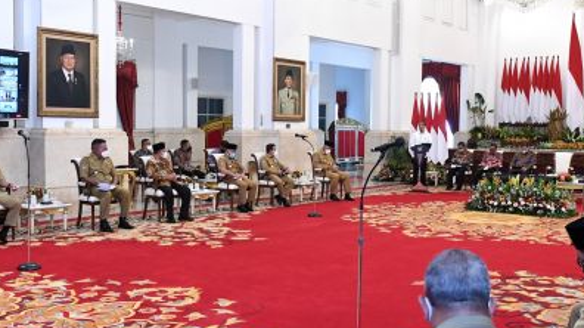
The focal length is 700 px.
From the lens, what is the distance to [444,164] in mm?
16062

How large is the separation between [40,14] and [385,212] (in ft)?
19.5

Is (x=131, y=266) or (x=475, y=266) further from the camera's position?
(x=131, y=266)

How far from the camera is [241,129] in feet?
43.4

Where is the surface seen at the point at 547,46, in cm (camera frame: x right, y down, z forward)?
(690, -316, 1874)

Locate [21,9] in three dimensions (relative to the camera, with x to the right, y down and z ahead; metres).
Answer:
(-3.77, -2.15, 9.90)

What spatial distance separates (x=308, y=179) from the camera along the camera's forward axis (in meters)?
12.5

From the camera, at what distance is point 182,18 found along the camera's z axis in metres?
15.8

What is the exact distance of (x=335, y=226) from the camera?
9.58m

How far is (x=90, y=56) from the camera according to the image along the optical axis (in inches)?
415

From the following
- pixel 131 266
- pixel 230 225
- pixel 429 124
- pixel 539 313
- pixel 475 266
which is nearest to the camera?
pixel 475 266

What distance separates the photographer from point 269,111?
44.7ft

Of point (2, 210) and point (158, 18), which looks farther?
point (158, 18)

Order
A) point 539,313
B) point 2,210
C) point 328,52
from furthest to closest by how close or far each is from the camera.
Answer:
1. point 328,52
2. point 2,210
3. point 539,313

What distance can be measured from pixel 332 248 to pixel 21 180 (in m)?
4.83

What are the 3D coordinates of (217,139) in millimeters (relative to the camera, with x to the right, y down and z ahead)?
(-1872, -613, 17750)

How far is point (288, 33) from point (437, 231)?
6083 mm

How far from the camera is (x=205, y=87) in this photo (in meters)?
17.9

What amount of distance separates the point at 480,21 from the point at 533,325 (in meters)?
16.2

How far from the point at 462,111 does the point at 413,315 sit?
15253 mm

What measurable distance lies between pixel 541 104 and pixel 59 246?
1442 cm

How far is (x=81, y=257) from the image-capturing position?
7.17m

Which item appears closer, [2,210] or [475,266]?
[475,266]
